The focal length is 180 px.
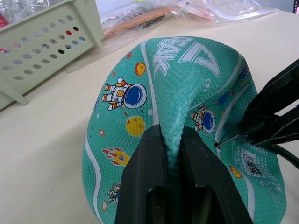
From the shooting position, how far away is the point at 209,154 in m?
0.07

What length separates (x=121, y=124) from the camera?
12.4cm

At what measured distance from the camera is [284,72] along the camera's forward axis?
127mm

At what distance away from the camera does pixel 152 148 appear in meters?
0.07

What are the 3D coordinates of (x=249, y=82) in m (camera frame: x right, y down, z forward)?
(0.082, -0.024, 0.152)

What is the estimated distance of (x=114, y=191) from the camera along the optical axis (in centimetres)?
11.3

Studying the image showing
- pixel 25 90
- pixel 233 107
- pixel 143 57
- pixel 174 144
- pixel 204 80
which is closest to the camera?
pixel 174 144

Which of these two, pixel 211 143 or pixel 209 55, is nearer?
pixel 209 55

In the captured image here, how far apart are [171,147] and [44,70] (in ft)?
1.07

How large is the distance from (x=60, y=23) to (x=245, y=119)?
0.33m

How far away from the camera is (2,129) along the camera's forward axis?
0.947 feet

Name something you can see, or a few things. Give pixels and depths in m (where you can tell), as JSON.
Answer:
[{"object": "needle", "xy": [228, 140]}, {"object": "ball", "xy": [174, 126], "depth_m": 0.070}]

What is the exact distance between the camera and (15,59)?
278 mm

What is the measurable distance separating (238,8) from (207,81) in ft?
1.56

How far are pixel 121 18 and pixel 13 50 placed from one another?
0.944ft

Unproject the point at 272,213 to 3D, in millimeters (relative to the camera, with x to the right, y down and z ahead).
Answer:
(78, 65, 117)

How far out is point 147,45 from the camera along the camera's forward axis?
12.3 cm

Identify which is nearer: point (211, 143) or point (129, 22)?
point (211, 143)
